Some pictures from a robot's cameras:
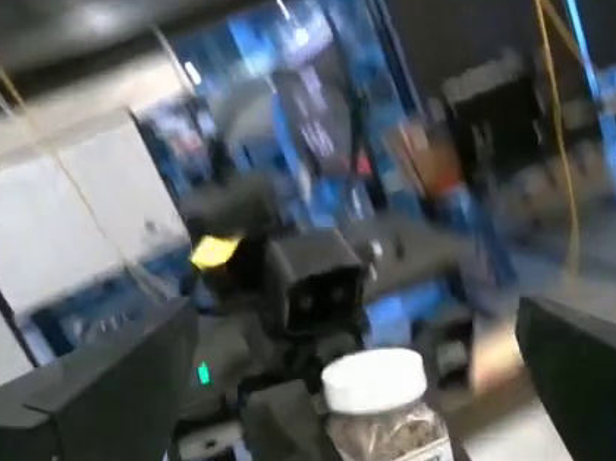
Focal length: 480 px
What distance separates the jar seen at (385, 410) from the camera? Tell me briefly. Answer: Around 18 cm.
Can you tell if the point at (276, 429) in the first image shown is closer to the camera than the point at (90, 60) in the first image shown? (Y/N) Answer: Y
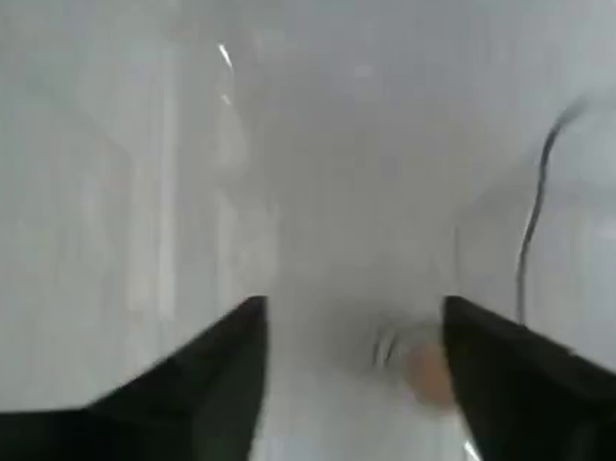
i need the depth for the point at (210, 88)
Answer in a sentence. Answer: The point at (210, 88) sits about 26 cm away.
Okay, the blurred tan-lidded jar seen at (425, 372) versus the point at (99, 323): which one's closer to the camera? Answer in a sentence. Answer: I'd say the blurred tan-lidded jar seen at (425, 372).
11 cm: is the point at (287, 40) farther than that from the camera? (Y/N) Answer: Y
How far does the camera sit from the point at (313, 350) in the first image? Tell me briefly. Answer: Roughly 25 cm.
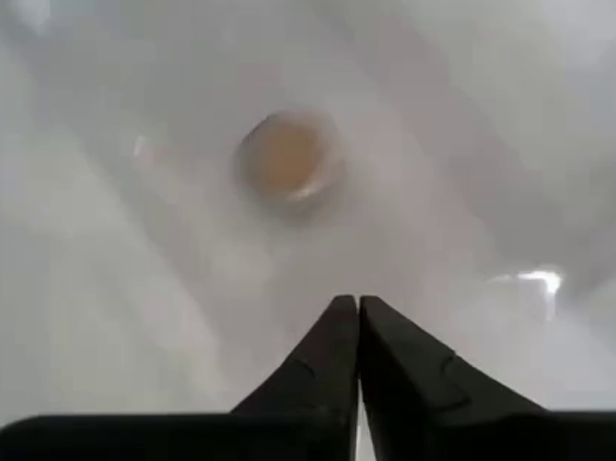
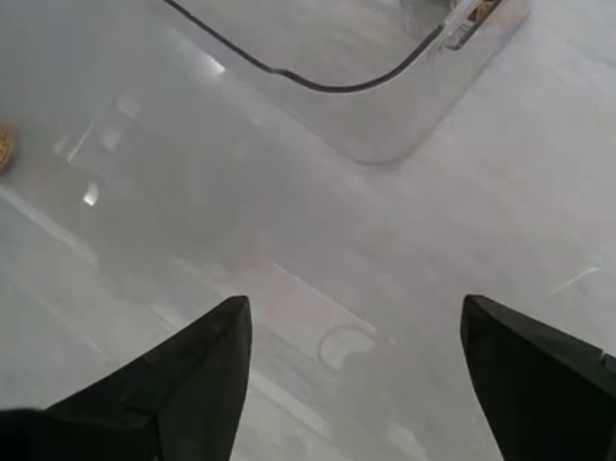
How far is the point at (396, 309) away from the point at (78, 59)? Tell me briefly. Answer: About 28 cm apart.
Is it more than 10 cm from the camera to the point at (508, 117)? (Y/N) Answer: Y
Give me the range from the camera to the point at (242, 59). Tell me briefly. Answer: Depth: 31 cm.
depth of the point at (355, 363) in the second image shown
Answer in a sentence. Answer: I'd estimate 24 cm.
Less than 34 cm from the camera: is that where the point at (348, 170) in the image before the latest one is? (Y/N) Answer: Y
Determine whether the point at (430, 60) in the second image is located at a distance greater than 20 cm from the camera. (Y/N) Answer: Y
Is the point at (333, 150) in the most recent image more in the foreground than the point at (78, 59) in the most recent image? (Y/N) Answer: Y
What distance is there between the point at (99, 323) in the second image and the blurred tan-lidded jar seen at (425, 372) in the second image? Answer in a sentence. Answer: That's roughly 16 cm.
